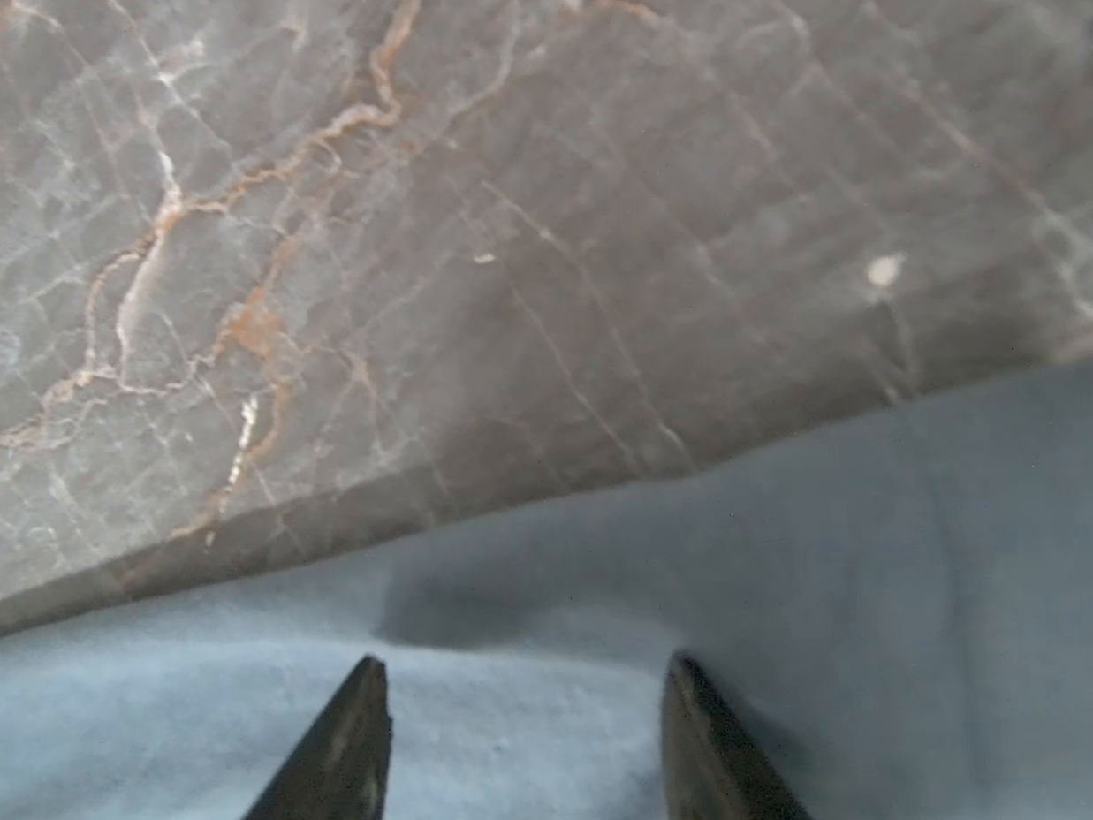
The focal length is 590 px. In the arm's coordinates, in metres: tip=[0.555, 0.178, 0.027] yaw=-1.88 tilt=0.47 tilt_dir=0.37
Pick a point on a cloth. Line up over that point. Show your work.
Cloth: pixel (44, 750)
Spot straight below the gripper: (537, 655)
Gap right in the picture ≈ -0.124 m
Gap up in the picture ≈ -0.046 m
Picture right, in the arm's axes = (cos(yaw), sin(yaw)) = (cos(-1.88), sin(-1.88)) = (-0.304, -0.953)
Picture up, in the arm's axes = (-sin(yaw), cos(yaw)) = (0.953, -0.304)
Move = gap right * picture right + gap up * picture up = -0.124 * (-0.304, -0.953) + (-0.046) * (0.953, -0.304) = (-0.006, 0.132) m
New position = tip + move = (0.555, 0.178) + (-0.006, 0.132) = (0.549, 0.310) m
Distance to move = sqrt((-0.006)^2 + 0.132^2) = 0.132 m
Lined up before moving (within 0.02 m)? 0.132 >= 0.02, so no
